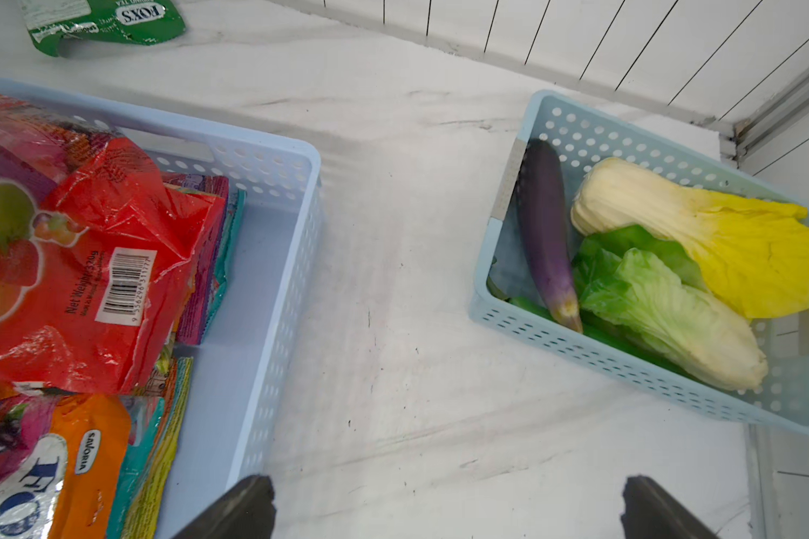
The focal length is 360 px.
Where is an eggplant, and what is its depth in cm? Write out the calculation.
Pixel: (539, 196)
Edges: (522, 241), (567, 235)
Size in pixels = √((567 − 522)² + (241 − 235)²) = 45 px
Actual size ≈ 4.0 cm
Depth = focal length × actual size ÷ size in pixels = 360 × 4.0 ÷ 45 = 32.0 cm
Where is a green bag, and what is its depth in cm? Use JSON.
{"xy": [93, 2], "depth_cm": 37.1}
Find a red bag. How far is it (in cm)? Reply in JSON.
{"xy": [71, 238], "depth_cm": 22.8}
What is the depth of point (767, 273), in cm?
29.9
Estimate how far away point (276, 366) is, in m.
0.27
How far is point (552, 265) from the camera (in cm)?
31.5
